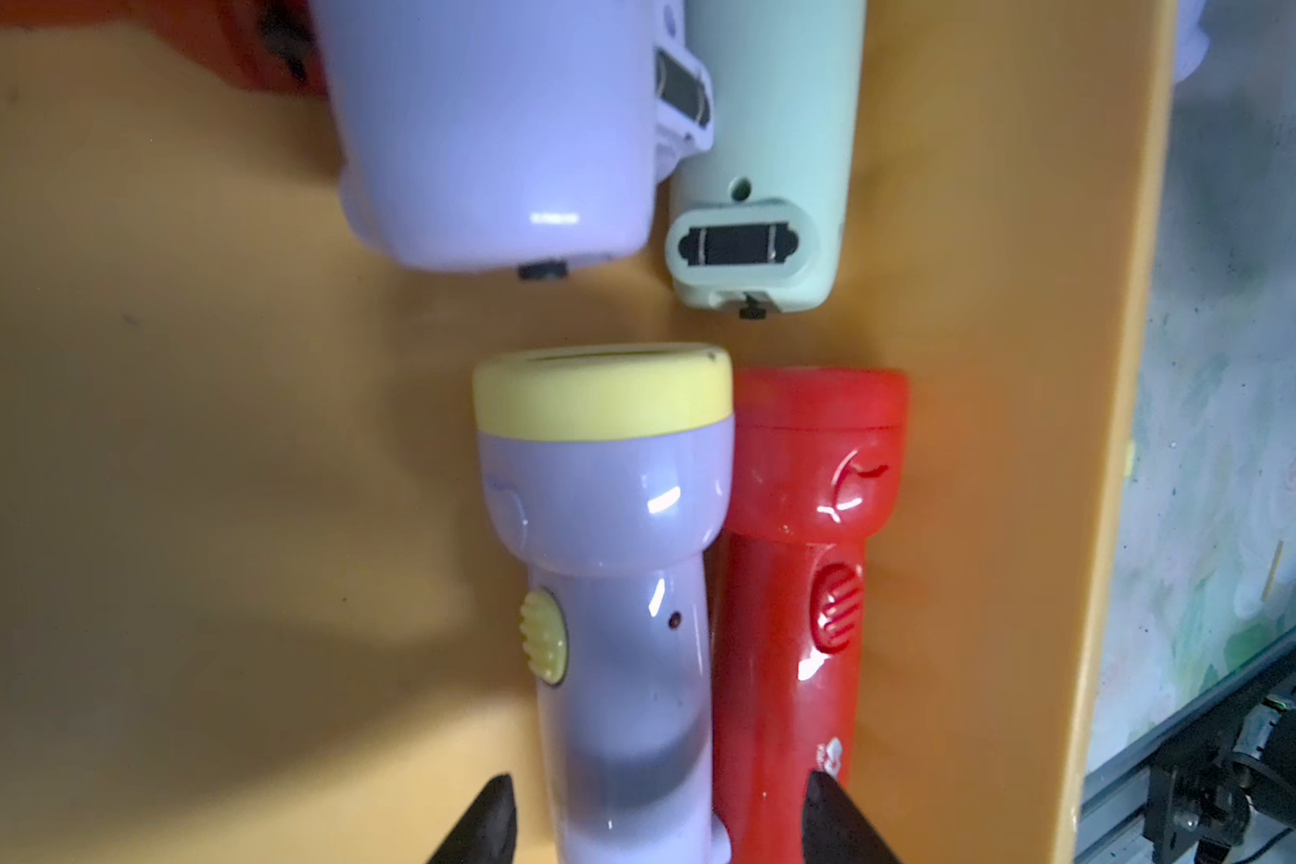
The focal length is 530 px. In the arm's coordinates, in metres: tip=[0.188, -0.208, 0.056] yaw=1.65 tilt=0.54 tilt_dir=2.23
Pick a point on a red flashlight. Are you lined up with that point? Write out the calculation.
Red flashlight: at (820, 424)
Where the gripper would land: (659, 780)
Offset right in the image ≈ 0.035 m
Offset up in the image ≈ 0.057 m
Image right, in the arm's axes = (cos(yaw), sin(yaw)) = (cos(1.65), sin(1.65)) = (-0.079, 0.997)
Image up, in the arm's axes = (-sin(yaw), cos(yaw)) = (-0.997, -0.079)
Move = offset right * image right + offset up * image up = 0.035 * (-0.079, 0.997) + 0.057 * (-0.997, -0.079) = (-0.060, 0.030) m
New position = tip + move = (0.188, -0.208) + (-0.060, 0.030) = (0.128, -0.178) m
Length of the move = sqrt((-0.060)^2 + 0.030^2) = 0.067 m
Lined up (within 0.02 m)? 0.067 >= 0.02, so no
